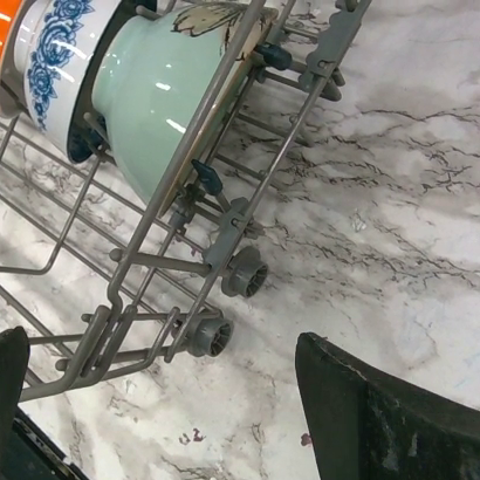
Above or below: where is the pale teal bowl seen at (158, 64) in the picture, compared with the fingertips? Above.
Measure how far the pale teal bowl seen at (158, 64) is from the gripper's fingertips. 5.2 inches.
